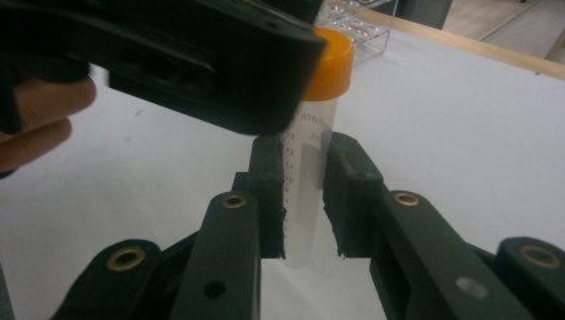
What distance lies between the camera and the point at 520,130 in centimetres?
26.2

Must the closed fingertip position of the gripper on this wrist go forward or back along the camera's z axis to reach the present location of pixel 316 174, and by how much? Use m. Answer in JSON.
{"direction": "back", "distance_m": 0.024}

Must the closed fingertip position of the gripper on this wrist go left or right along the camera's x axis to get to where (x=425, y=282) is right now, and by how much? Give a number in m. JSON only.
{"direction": "right", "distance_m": 0.017}

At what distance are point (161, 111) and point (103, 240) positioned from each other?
0.468 ft

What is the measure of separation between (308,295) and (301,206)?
0.299 ft

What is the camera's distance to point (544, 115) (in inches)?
10.87

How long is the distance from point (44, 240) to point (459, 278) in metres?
0.238

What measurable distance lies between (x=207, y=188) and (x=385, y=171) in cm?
14.0

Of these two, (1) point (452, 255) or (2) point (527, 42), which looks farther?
(2) point (527, 42)

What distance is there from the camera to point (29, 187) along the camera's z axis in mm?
223

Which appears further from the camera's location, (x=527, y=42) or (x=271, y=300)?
(x=527, y=42)

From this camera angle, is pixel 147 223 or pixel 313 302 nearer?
pixel 313 302

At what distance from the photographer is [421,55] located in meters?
0.366

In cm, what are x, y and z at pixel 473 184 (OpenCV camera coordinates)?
(14.6, 1.9, 21.9)

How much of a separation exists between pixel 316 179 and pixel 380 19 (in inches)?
20.21

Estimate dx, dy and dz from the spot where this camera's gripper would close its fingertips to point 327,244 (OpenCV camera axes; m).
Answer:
(0.020, 0.048, 0.074)

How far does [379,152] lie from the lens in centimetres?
24.5

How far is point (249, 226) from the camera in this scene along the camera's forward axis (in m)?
0.063

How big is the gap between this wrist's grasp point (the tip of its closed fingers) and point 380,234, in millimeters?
42

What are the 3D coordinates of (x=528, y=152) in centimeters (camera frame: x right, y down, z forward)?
(20.7, -0.6, 24.2)

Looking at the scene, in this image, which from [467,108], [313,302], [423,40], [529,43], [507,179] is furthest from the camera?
[529,43]

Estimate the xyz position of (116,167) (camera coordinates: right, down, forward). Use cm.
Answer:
(-13.6, 0.6, 23.7)

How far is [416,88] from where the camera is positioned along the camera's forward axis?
31.3cm

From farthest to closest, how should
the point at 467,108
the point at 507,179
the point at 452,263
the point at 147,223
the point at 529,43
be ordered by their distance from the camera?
the point at 529,43 → the point at 467,108 → the point at 507,179 → the point at 147,223 → the point at 452,263

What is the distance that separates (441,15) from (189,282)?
83.35 inches

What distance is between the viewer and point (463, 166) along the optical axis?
232 mm

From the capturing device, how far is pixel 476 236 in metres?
0.188
